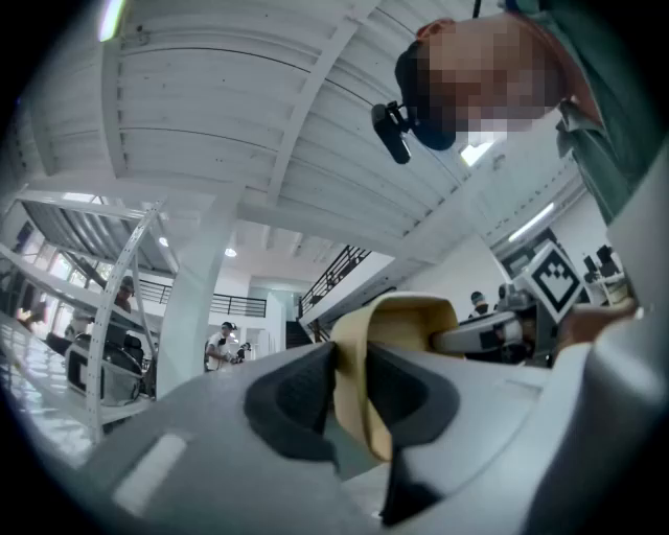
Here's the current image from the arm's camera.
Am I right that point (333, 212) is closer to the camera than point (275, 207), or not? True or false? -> false
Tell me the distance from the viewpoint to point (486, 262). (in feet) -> around 7.4 ft
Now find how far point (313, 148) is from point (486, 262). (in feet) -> around 10.5 ft
